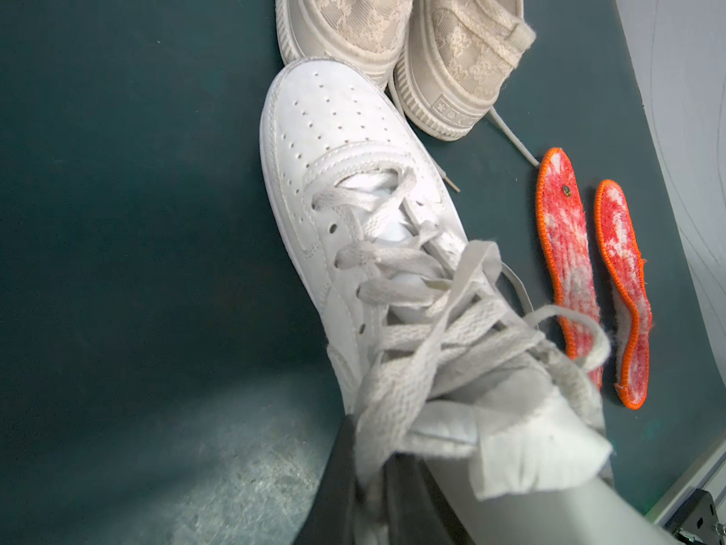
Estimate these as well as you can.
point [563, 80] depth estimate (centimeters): 34.8
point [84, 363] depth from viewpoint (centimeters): 13.6
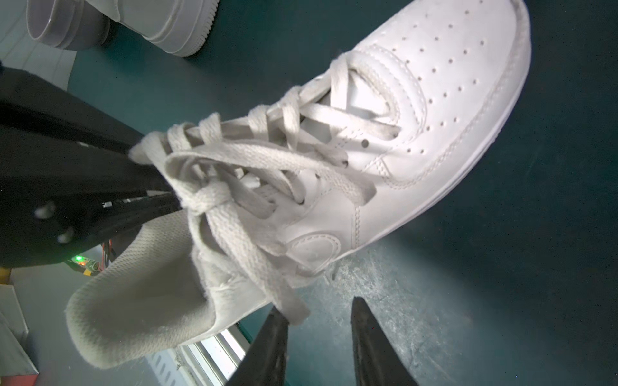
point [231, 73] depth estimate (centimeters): 23.3
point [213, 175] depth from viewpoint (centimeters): 8.3
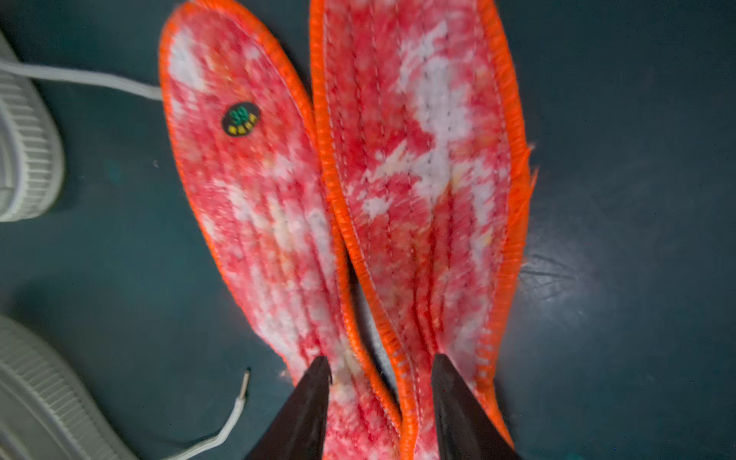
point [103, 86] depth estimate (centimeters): 13.3
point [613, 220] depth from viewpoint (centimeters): 9.6
